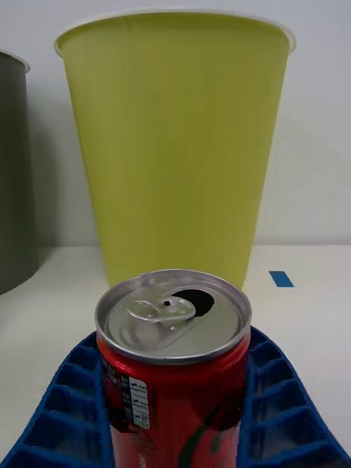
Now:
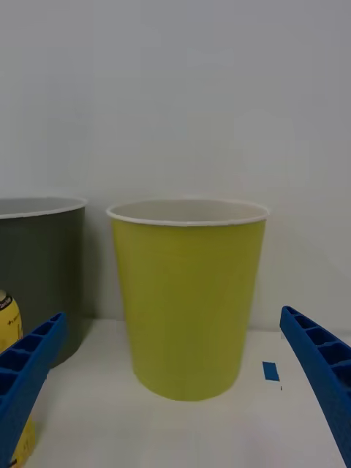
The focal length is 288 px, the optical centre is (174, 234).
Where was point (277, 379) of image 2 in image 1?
[289, 285]
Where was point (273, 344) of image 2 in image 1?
[275, 255]
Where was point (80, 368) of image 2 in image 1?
[36, 293]
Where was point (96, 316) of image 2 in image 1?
[56, 244]
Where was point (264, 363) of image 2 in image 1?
[272, 272]
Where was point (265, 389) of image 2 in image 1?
[279, 295]
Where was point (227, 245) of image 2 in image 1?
[242, 59]
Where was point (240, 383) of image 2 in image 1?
[247, 292]
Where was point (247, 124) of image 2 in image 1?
out of view
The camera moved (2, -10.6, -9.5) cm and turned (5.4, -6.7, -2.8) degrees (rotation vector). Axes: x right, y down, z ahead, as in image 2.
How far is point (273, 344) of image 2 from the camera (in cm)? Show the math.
Same point in image 1: (275, 255)
Lens distortion: small
Corrected for the turn = (275, 255) rotated by (-5.4, 6.7, 2.8) degrees = (314, 290)
Parallax in y = 290 − 344 = -54 px
Pixels from centre = 290 − 234 = 56 px
Depth = (focal length × move down − pixels from centre × move ahead) ÷ parallax = (288 × (-10.6) − 56 × (-9.5)) ÷ (-54) = (-3052.8 − (-532)) ÷ (-54) = -2520.8 ÷ (-54) = 46.7 cm
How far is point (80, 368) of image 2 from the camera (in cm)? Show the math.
Same point in image 1: (36, 293)
Lens distortion: small
Corrected for the turn = (36, 293) rotated by (-5.4, 6.7, 2.8) degrees = (70, 312)
Parallax in y = 312 − 368 = -56 px
Pixels from centre = 312 − 234 = 78 px
Depth = (focal length × move down − pixels from centre × move ahead) ÷ parallax = (288 × (-10.6) − 78 × (-9.5)) ÷ (-56) = (-3052.8 − (-741)) ÷ (-56) = -2311.8 ÷ (-56) = 41.3 cm
